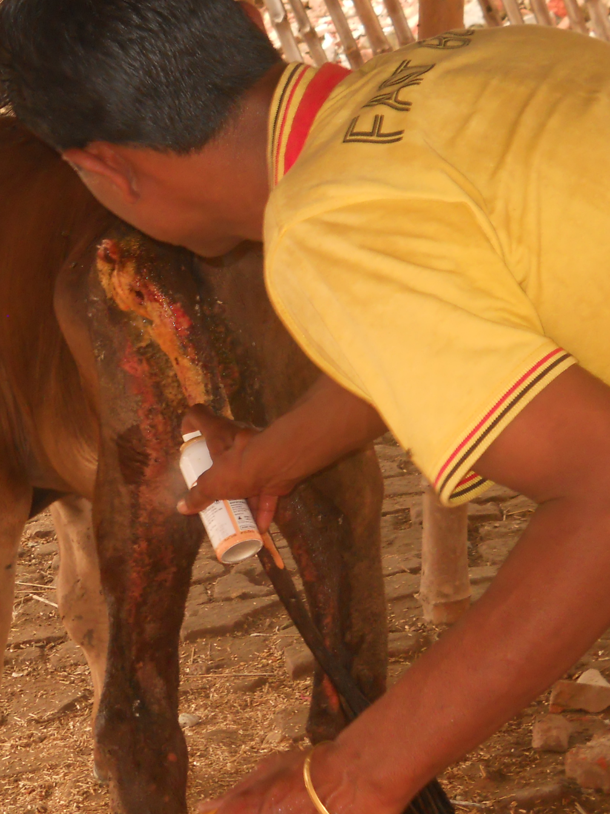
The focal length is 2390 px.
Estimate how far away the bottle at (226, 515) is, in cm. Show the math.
Edges: (191, 432), (244, 559)
Physical span ≈ 12.5 cm
Span in pixels = √((244 − 191)² + (559 − 432)²) = 138 px
Depth = focal length × physical span ÷ span in pixels = 2390 × 12.5 ÷ 138 = 216.5 cm
